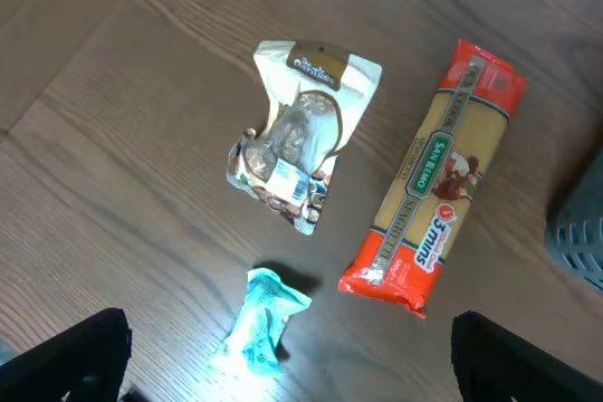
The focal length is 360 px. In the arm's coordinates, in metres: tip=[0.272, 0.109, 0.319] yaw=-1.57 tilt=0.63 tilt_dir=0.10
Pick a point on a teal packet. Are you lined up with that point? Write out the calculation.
Teal packet: at (243, 356)
Where the gripper would land, going straight down: (308, 279)
Error right in the image ≈ -0.066 m
Error up in the image ≈ -0.077 m
Image right, in the arm's axes = (cos(yaw), sin(yaw)) = (cos(-1.57), sin(-1.57)) = (0.001, -1.000)
Image up, in the arm's axes = (-sin(yaw), cos(yaw)) = (1.000, 0.001)
Move = error right × image right + error up × image up = -0.066 × (0.001, -1.000) + (-0.077) × (1.000, 0.001) = (-0.077, 0.066) m
Goal = tip + move = (0.272, 0.109) + (-0.077, 0.066) = (0.195, 0.175) m
Distance to move = √((-0.077)² + 0.066²) = 0.101 m
Lined up (within 0.02 m)? 0.101 ≥ 0.02, so no
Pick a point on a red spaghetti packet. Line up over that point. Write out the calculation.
Red spaghetti packet: at (392, 274)
Where the gripper would land, going straight down: (308, 279)
Error right in the image ≈ 0.089 m
Error up in the image ≈ 0.008 m
Image right, in the arm's axes = (cos(yaw), sin(yaw)) = (cos(-1.57), sin(-1.57)) = (0.001, -1.000)
Image up, in the arm's axes = (-sin(yaw), cos(yaw)) = (1.000, 0.001)
Move = error right × image right + error up × image up = 0.089 × (0.001, -1.000) + 0.008 × (1.000, 0.001) = (0.008, -0.089) m
Goal = tip + move = (0.272, 0.109) + (0.008, -0.089) = (0.280, 0.020) m
Distance to move = √(0.008² + (-0.089)²) = 0.089 m
Already lined up (within 0.02 m)? 0.089 ≥ 0.02, so no
